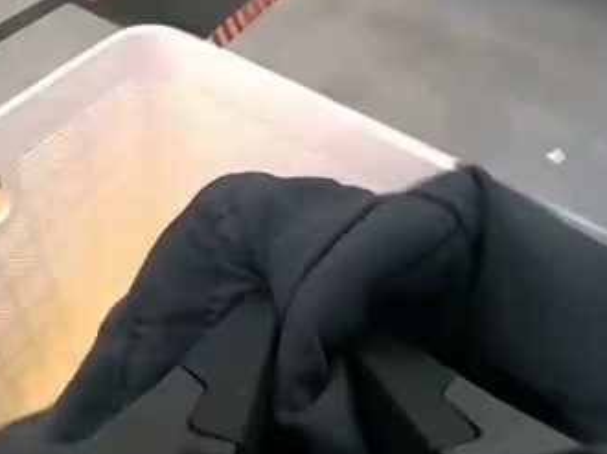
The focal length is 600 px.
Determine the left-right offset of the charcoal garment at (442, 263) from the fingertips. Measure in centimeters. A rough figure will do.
2cm to the right

